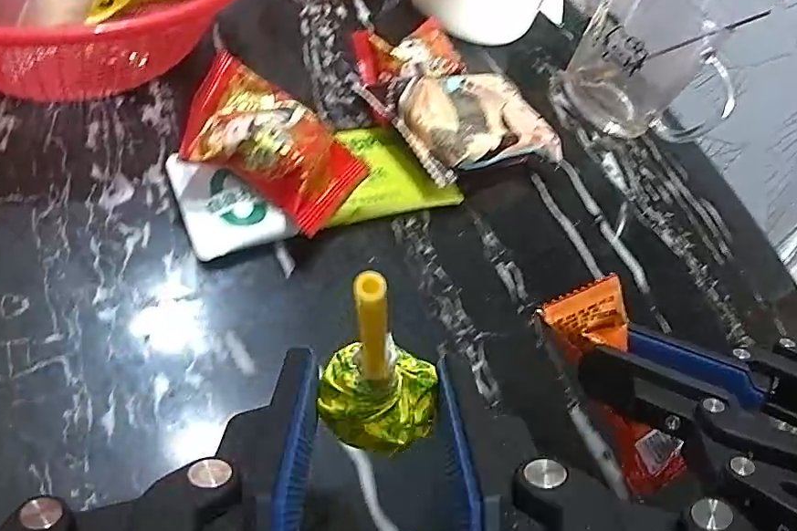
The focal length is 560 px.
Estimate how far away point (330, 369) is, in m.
0.12
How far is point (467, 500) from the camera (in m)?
0.08
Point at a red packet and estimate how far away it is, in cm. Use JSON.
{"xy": [244, 122], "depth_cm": 21.3}
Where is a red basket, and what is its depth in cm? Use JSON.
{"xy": [111, 57], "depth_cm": 19.9}
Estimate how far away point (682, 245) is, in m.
0.30
